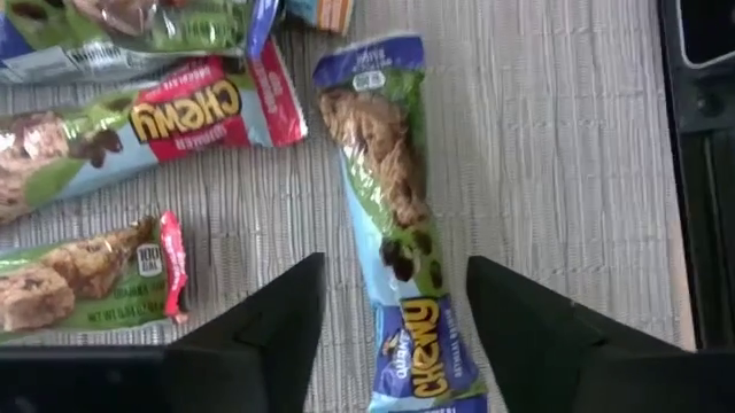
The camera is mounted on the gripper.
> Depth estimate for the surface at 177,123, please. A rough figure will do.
About 12 cm.
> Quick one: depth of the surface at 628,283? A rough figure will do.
15 cm from the camera.
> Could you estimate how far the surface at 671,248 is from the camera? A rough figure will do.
Roughly 15 cm from the viewpoint.
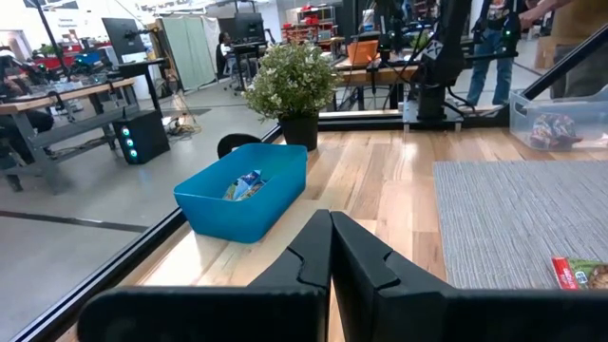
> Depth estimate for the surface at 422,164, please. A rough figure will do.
About 55 cm.
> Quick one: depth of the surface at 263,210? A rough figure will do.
40 cm from the camera.
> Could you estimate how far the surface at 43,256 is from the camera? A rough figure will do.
Roughly 195 cm from the viewpoint.
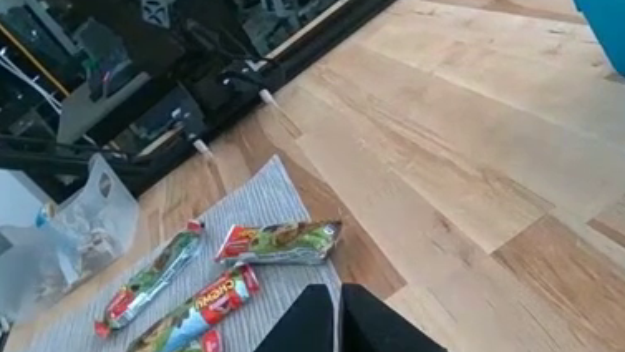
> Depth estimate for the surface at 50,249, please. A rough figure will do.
About 56 cm.
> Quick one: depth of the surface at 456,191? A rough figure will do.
34 cm from the camera.
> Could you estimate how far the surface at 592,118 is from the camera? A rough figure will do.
Roughly 33 cm from the viewpoint.
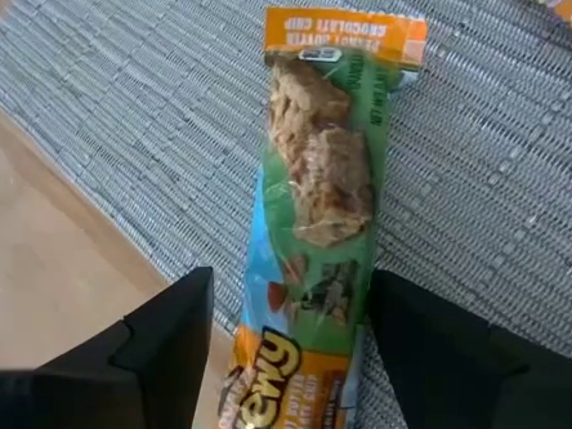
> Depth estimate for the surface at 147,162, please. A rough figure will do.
About 14 cm.
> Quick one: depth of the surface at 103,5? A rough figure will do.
15 cm from the camera.
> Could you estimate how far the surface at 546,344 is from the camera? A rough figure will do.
Roughly 10 cm from the viewpoint.
